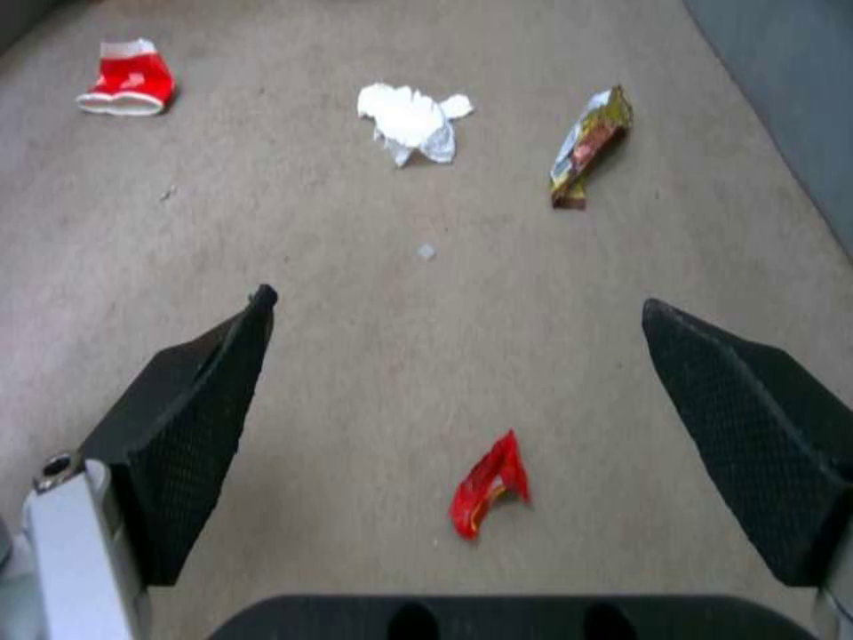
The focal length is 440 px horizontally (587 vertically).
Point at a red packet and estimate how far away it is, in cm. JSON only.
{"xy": [490, 484], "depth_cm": 33.3}
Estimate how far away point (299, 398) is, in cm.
40.5
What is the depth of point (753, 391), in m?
0.083
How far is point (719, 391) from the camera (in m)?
0.093
